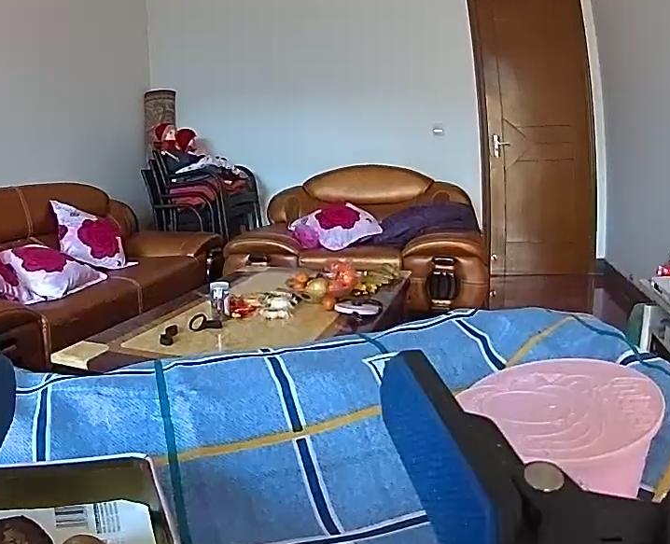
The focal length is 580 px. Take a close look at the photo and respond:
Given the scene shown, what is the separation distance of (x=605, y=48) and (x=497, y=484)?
434.6 centimetres

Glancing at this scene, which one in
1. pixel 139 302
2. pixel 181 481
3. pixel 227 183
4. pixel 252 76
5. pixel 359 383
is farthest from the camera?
pixel 252 76

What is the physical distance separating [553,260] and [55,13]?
3.973 metres

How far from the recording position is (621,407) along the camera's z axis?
0.237 metres

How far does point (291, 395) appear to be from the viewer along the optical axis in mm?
361

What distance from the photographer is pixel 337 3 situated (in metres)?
4.043

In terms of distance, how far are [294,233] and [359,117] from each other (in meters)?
1.208

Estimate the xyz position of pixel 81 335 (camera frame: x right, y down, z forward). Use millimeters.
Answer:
(-1019, 279, 2175)

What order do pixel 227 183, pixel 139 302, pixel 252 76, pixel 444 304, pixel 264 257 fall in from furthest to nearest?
1. pixel 252 76
2. pixel 227 183
3. pixel 264 257
4. pixel 444 304
5. pixel 139 302

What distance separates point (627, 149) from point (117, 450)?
3.917 m

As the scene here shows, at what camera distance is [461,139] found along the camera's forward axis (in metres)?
4.076

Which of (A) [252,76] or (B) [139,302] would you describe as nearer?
(B) [139,302]

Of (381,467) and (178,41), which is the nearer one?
(381,467)

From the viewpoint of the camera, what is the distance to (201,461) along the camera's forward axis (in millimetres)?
320

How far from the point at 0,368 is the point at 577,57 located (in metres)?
4.497

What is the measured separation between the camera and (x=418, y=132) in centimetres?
411.3

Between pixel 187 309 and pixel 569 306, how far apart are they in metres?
2.508

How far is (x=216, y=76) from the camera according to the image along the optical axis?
427.4 centimetres

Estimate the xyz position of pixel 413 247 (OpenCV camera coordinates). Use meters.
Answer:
(0.445, -0.128, 3.207)

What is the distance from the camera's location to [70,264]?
2453mm

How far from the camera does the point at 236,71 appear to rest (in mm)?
4242

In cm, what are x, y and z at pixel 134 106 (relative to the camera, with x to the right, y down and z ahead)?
(-154.3, -129.0, 415.2)

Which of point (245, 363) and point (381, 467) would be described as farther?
point (245, 363)
